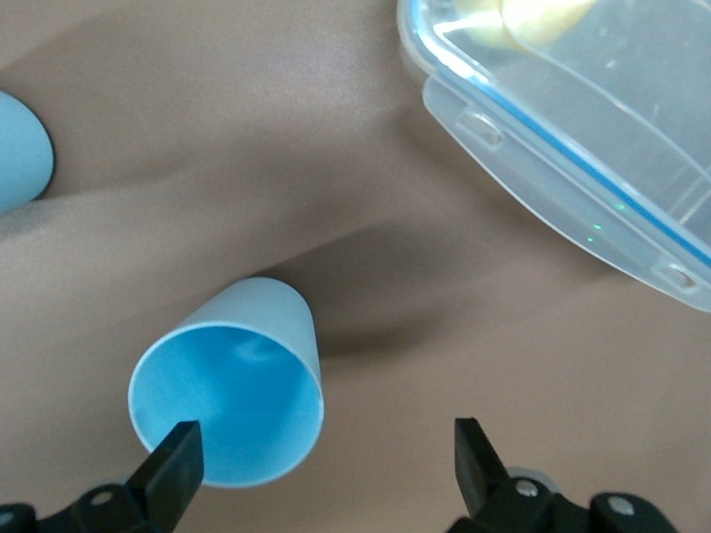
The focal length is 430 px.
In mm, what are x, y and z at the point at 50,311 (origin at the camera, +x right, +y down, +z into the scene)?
(-175, 25, 243)

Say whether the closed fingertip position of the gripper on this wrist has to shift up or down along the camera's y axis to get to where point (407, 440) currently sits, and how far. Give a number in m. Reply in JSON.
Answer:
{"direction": "down", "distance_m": 0.051}

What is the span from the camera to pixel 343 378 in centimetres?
26.1

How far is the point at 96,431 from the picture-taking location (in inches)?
10.47

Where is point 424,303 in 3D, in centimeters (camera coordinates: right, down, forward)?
(3.8, 2.0, 24.8)

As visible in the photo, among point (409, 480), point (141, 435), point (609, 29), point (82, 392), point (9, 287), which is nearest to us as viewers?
point (141, 435)

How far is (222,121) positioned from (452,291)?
153mm

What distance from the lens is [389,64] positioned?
0.211 meters

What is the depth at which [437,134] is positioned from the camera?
221 mm

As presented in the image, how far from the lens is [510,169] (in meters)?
0.172

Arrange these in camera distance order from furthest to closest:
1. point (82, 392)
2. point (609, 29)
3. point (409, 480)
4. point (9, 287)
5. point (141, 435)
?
point (409, 480) → point (82, 392) → point (9, 287) → point (609, 29) → point (141, 435)

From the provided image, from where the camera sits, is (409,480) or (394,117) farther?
(409,480)

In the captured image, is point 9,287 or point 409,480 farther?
point 409,480

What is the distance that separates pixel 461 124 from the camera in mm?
161

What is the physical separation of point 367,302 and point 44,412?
0.687 ft

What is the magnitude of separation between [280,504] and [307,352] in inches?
6.64

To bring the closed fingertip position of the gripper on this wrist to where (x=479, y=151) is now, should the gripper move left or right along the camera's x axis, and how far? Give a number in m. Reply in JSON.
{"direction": "right", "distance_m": 0.059}

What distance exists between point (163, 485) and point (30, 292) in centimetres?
18.3

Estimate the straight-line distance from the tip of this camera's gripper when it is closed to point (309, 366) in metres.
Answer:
0.023

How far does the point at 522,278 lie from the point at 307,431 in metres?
0.147

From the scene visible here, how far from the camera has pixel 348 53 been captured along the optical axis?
0.683 ft

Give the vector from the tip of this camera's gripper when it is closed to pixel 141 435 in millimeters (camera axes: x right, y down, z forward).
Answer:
(-76, 7, 6)

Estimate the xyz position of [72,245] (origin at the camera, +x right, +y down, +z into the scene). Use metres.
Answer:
(-0.156, -0.012, 0.232)

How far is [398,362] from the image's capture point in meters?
0.259

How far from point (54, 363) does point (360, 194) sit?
8.10 inches

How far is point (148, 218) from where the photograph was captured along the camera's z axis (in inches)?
9.02

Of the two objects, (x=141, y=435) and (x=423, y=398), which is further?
(x=423, y=398)
